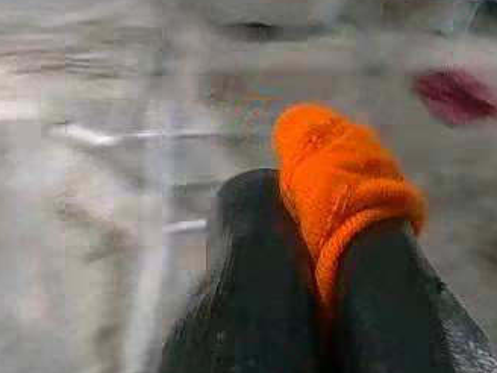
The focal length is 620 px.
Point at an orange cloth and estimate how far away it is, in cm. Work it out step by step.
Location: (338, 178)
Endpoints: (294, 220), (409, 181)
Apparent size = √((409 − 294)² + (220 − 181)²) = 121 px
Real size ≈ 1.5 cm
Depth = focal length × real size / apparent size = 620 × 1.5 / 121 = 7.7 cm
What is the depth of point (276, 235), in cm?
7.2
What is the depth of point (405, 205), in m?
0.076
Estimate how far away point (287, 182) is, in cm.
8.0
